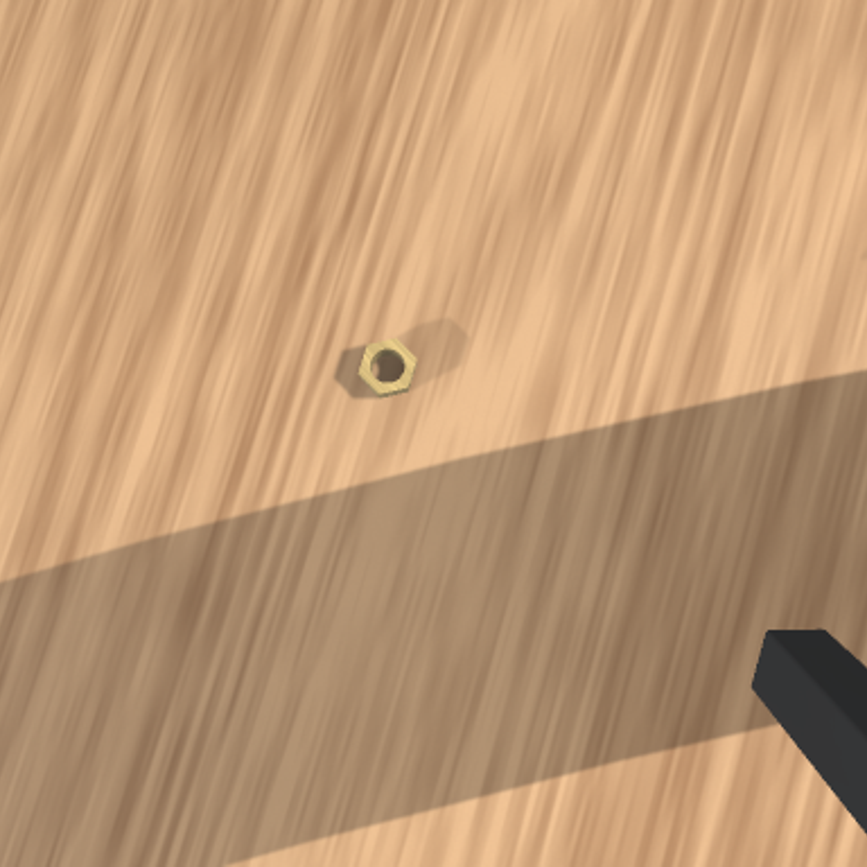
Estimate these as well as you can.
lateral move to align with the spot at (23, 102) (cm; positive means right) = -9
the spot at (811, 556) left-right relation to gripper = right
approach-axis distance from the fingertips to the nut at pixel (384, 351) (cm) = 9
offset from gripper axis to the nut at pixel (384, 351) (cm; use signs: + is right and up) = [+1, +2]
